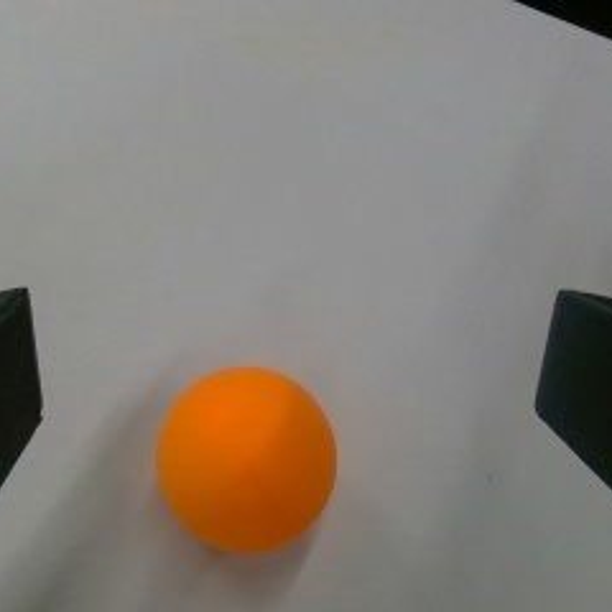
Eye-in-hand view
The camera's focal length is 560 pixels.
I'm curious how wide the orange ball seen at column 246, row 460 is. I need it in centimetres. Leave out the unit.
3.8

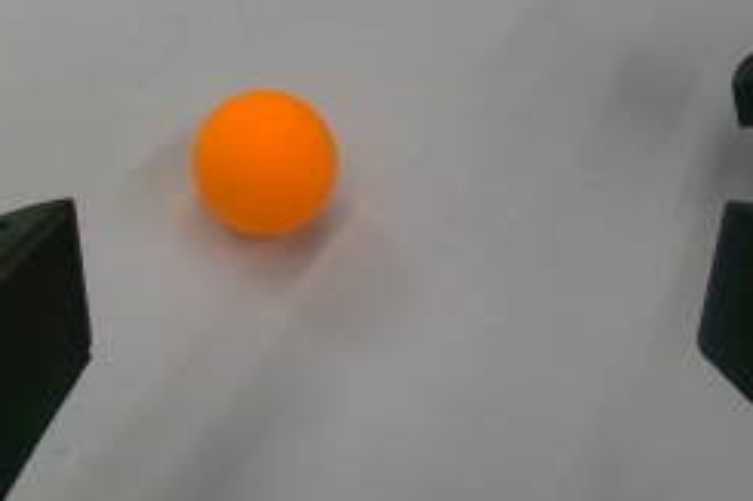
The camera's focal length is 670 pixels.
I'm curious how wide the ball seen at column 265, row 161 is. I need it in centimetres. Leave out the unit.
3.8

